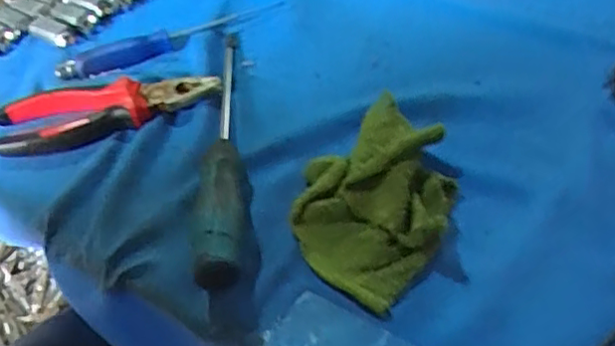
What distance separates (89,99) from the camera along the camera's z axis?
0.455 m

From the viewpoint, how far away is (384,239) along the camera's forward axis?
1.132 feet

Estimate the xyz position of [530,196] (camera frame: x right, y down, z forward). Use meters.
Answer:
(0.137, 0.014, 0.369)

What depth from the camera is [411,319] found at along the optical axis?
12.67 inches

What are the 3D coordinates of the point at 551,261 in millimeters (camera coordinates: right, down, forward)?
(136, 50, 336)

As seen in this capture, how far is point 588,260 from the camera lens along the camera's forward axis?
1.095ft

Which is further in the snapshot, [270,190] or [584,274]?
[270,190]

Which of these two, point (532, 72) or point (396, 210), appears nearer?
point (396, 210)

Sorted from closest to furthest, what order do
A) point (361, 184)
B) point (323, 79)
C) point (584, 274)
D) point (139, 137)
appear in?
1. point (584, 274)
2. point (361, 184)
3. point (139, 137)
4. point (323, 79)

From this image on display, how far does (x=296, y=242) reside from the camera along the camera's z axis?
354 mm

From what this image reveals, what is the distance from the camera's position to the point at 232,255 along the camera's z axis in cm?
32.5

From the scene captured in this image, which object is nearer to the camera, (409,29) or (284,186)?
(284,186)

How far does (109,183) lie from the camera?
403mm

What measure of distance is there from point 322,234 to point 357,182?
0.040 meters

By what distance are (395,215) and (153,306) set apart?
151mm

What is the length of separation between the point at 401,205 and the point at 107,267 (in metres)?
0.176

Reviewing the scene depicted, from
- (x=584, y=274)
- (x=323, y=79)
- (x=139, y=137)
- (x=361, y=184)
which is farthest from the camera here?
(x=323, y=79)

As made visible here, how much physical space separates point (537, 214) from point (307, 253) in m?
0.139

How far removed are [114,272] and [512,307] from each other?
0.224m

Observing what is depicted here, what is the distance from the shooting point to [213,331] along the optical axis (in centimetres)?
32.7

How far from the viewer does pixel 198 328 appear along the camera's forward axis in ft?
1.093

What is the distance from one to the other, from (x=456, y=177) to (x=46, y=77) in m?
0.327

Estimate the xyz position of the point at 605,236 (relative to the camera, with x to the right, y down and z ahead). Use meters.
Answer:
(0.170, 0.036, 0.343)
